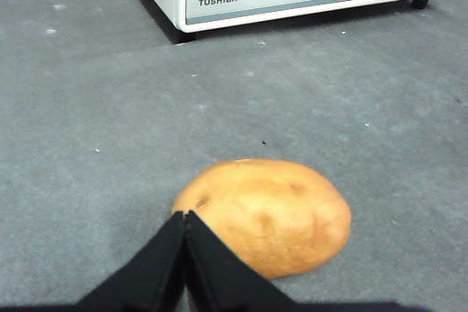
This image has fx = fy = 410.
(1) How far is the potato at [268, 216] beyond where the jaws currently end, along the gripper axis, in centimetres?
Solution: about 6.4 centimetres
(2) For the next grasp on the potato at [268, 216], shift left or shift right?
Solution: right
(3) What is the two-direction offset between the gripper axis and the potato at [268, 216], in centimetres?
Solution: right: 3.9 centimetres and down: 3.0 centimetres
